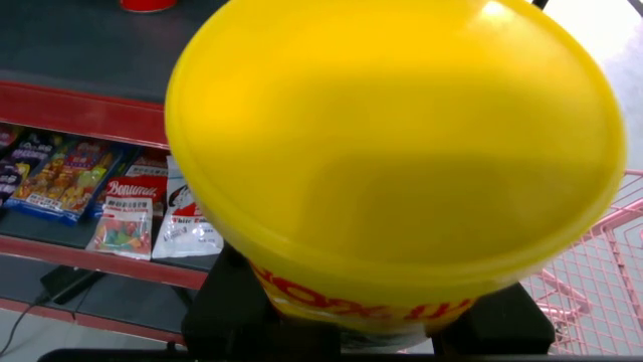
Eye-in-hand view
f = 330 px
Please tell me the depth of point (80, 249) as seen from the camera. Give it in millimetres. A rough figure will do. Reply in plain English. Approximately 641 mm.
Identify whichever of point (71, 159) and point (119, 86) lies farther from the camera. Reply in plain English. Point (71, 159), by depth.
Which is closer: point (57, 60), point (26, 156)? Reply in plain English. Point (57, 60) is closest.
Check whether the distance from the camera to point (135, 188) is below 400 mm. No.
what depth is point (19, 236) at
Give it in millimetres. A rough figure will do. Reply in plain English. That's 648 mm.
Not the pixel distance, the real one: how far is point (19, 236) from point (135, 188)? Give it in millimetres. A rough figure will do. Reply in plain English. It comes to 235 mm.
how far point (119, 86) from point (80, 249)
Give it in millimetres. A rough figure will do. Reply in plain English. My estimate is 502 mm.
